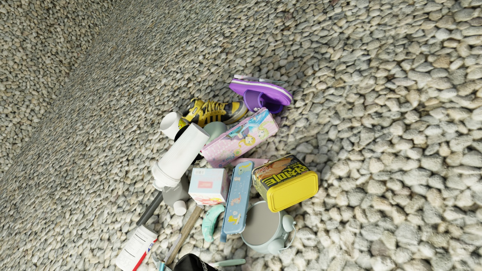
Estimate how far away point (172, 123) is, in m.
1.30
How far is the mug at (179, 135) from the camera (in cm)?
116.0
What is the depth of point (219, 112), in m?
1.15
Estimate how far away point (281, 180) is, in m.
0.81
